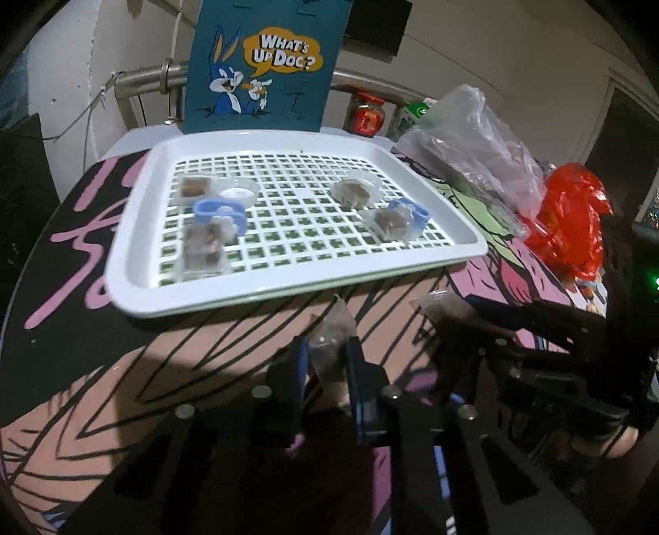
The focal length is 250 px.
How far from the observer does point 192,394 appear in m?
0.108

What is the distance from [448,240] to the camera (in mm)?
248

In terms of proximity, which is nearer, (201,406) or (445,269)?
(201,406)

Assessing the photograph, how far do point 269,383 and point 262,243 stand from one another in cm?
11.3

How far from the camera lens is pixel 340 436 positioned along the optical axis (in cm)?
11.3

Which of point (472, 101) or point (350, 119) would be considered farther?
point (350, 119)

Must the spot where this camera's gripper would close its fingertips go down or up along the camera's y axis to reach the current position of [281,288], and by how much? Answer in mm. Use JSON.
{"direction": "up", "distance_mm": 30}

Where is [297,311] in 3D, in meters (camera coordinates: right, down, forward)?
(-0.018, 0.022, 0.160)

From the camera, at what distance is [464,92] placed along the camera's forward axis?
304 mm

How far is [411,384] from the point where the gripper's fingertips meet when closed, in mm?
63

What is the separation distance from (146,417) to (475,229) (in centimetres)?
31.5

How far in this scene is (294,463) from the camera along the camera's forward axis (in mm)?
98

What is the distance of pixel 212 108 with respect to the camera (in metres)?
0.329

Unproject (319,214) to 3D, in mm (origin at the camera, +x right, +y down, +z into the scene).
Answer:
(-6, -56, 218)

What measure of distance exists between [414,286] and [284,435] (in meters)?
0.167

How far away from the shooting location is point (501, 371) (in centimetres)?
9.9

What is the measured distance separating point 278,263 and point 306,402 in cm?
9.1

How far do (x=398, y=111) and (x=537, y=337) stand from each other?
0.608 m

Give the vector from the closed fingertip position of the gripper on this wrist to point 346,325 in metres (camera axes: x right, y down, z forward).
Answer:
(0.010, -0.012, -0.010)

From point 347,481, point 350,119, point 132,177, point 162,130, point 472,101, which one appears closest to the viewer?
point 347,481

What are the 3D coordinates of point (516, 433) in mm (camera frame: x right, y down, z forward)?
(141, 115, 120)

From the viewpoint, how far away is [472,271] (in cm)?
24.0

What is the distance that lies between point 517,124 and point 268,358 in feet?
9.087

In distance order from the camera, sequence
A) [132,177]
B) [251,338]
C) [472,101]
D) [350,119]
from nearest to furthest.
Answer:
[251,338] → [132,177] → [472,101] → [350,119]

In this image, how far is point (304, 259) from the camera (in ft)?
0.577

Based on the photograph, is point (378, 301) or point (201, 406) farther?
point (378, 301)

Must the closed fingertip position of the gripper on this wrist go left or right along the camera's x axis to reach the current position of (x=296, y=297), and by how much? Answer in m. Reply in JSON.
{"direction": "left", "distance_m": 0.020}
